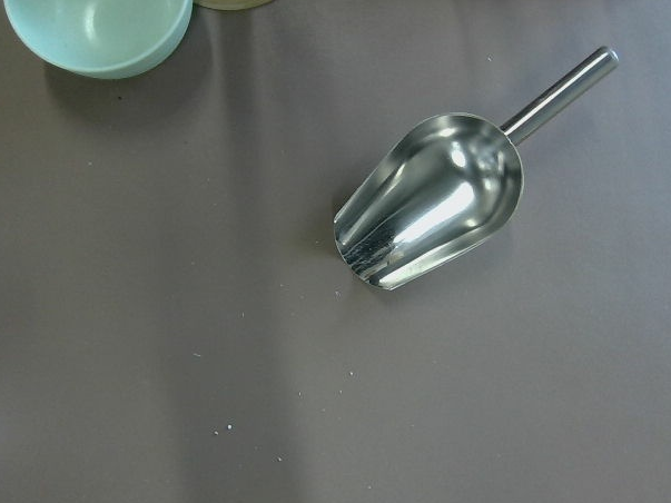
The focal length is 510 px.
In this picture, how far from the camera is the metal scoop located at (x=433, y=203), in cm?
38.0 cm
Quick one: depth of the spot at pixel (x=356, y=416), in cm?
39.8 cm
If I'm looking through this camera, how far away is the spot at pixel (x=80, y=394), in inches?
15.9 in
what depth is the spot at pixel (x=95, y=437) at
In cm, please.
40.1 cm
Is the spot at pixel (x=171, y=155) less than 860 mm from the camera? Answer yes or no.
yes
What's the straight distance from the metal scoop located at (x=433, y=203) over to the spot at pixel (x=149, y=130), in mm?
233 mm
